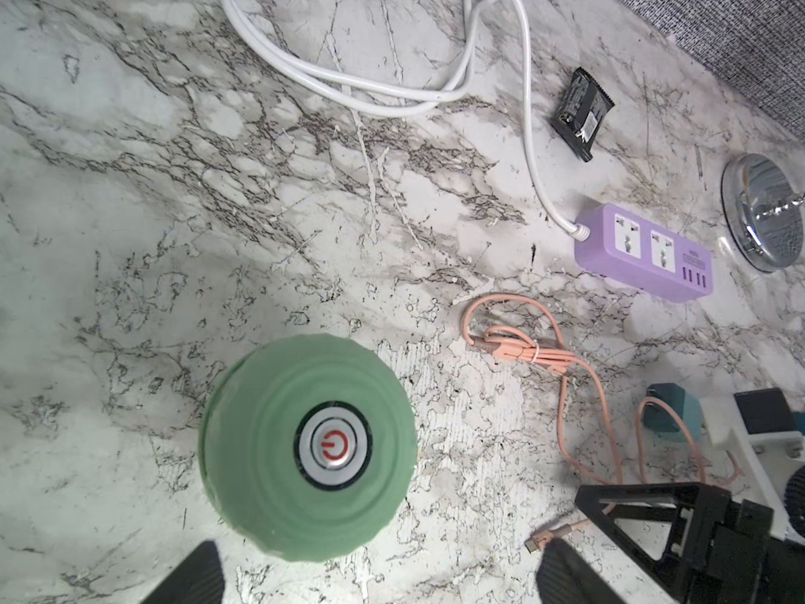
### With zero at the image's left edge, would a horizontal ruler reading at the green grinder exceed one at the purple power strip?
no

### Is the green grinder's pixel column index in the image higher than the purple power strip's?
no

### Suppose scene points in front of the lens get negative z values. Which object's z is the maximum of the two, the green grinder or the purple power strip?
the green grinder

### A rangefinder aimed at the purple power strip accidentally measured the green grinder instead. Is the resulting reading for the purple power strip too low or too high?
too low

